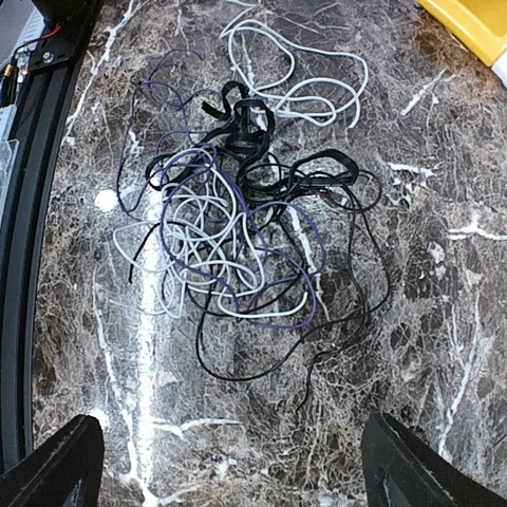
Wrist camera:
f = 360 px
> Check whether the yellow bin located at (x=469, y=18) lies right of the TCP. Write 1 for yes and 0 for no.
1
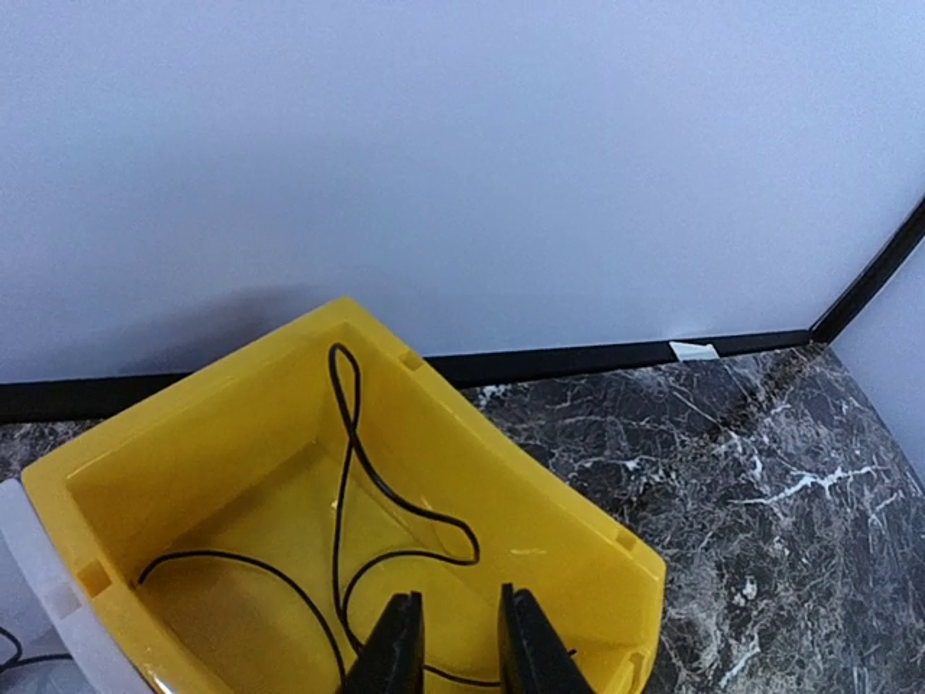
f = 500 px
> Check whether the yellow bin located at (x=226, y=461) lies right of the TCP. Write 1 for yes and 0 for no.
0
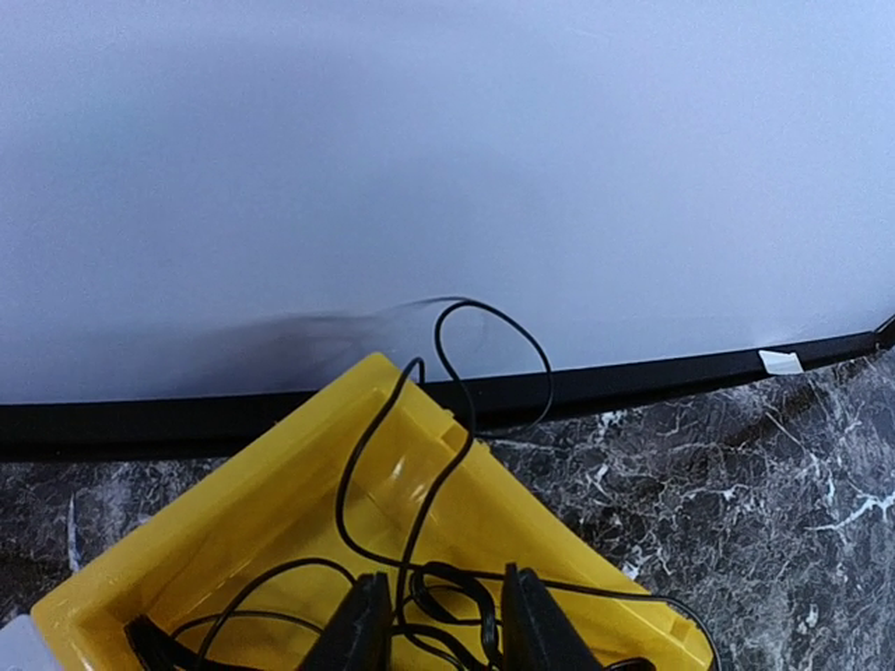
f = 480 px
> Check whether the yellow bin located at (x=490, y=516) lies right of the TCP. Write 1 for yes and 0 for no.
1
